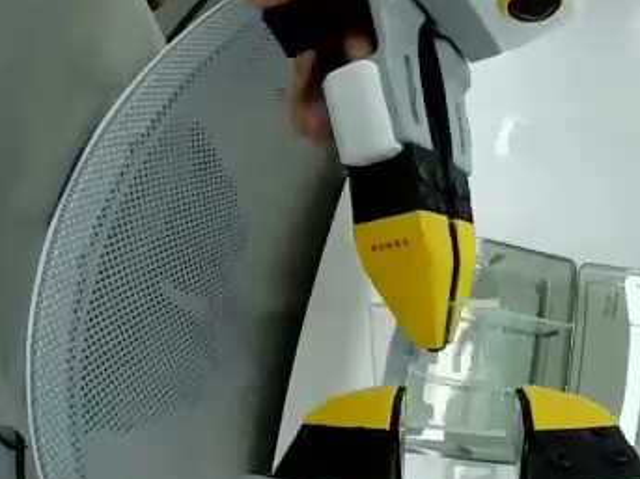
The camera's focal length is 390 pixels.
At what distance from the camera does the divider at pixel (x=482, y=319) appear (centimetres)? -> The depth is 29.2 centimetres.
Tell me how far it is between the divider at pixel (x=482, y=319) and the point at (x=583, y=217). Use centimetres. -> approx 15.0 centimetres
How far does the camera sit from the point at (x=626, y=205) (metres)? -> 0.314 metres from the camera.
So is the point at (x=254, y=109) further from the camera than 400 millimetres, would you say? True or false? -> false
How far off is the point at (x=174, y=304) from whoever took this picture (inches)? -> The camera is 10.1 inches from the point at (x=174, y=304).
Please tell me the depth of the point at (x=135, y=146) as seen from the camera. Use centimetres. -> The camera is 21.9 centimetres from the point at (x=135, y=146).
